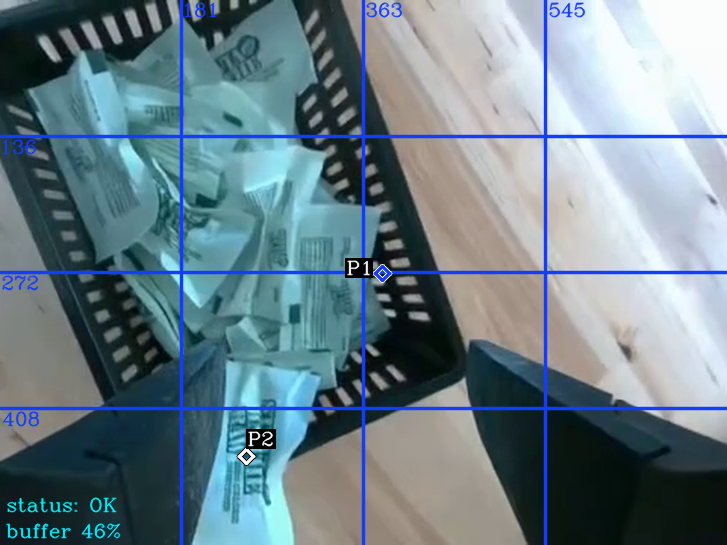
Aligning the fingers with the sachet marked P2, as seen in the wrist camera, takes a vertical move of 5.1 centimeters down.
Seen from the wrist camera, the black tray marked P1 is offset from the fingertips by 1.7 centimeters to the right.
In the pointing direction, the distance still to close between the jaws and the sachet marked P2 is 2.7 centimeters.
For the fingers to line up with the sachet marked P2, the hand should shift 3.0 centimeters to the left.
